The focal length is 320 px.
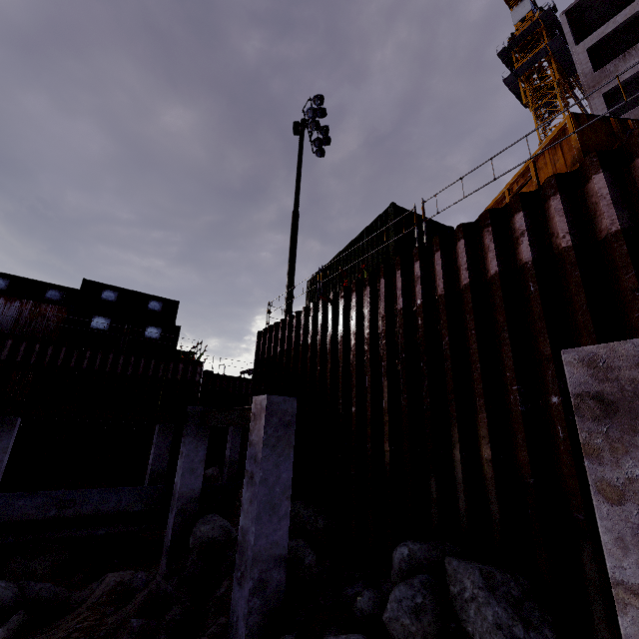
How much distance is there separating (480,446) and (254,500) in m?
3.63

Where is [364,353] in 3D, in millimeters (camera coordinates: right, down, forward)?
(1075, 815, 7562)

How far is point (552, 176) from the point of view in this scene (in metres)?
4.77

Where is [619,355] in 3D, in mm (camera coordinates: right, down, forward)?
(1752, 213, 1866)

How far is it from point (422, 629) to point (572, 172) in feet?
20.9

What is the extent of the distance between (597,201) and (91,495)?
1323 centimetres

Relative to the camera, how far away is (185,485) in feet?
29.0

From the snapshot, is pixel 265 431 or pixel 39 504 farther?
pixel 39 504

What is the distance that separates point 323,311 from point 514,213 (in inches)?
210

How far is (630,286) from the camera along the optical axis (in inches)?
148

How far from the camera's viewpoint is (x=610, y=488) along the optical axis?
5.82 ft

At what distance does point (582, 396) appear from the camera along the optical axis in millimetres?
1966

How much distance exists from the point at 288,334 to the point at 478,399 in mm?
6850

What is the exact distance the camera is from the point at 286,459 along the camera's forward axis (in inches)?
215

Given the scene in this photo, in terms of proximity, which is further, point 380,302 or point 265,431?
point 380,302

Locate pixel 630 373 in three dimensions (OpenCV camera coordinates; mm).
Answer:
(1762, 308, 1811)

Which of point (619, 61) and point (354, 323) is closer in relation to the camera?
point (354, 323)

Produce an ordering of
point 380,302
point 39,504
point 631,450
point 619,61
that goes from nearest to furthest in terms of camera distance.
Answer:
point 631,450 → point 380,302 → point 39,504 → point 619,61

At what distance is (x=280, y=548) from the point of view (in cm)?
503

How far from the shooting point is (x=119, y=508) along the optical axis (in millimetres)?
9492

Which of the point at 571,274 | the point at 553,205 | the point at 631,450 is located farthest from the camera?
the point at 553,205

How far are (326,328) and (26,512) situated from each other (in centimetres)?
926

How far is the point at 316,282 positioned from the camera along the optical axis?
13531 millimetres
